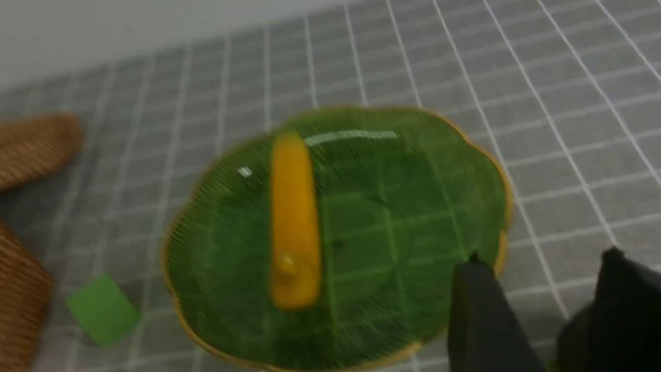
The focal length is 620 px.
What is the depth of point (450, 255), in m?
0.439
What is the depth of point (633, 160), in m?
0.459
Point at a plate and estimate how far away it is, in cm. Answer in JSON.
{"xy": [396, 208], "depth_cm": 48.3}
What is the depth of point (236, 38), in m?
0.742
